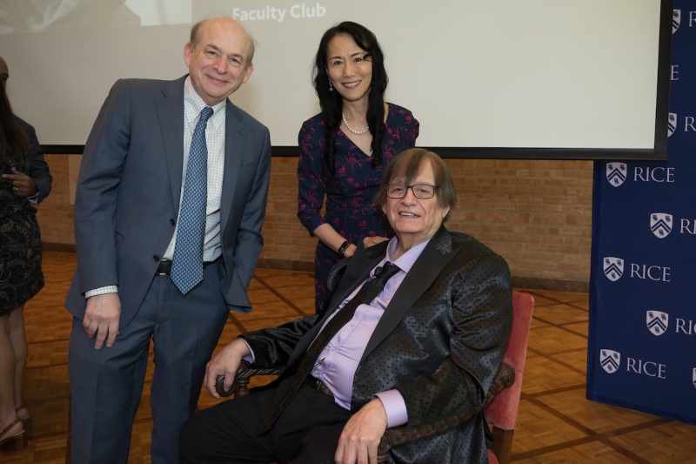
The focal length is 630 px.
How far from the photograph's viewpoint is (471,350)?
1.73 m

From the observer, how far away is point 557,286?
6.47m

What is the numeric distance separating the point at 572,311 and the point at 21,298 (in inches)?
177

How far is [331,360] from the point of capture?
1.87m

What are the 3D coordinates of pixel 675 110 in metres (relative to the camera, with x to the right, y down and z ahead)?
(1.64, -0.61, 3.14)

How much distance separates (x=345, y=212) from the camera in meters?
2.57

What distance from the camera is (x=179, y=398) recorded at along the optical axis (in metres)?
2.11

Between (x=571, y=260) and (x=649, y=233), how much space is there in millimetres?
3191

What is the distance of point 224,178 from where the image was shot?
6.70ft

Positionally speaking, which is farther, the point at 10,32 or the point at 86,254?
the point at 10,32

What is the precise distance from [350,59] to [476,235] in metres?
4.65

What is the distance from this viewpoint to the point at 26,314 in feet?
17.6

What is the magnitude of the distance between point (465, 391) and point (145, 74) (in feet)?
9.41

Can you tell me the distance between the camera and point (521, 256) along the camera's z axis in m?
6.62

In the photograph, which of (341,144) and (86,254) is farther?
(341,144)

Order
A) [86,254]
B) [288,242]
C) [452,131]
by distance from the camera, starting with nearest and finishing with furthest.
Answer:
[86,254]
[452,131]
[288,242]

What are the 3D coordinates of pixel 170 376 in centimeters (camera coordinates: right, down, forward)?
(-59, 48, 208)

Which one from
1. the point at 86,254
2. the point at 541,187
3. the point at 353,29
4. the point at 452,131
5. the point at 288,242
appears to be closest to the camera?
the point at 86,254

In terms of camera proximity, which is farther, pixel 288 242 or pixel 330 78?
pixel 288 242

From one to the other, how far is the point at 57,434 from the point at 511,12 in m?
2.99

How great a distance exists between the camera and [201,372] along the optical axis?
2145 mm

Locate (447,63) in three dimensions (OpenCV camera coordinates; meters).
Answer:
(0.50, -0.84, 3.13)

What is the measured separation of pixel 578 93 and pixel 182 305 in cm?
204
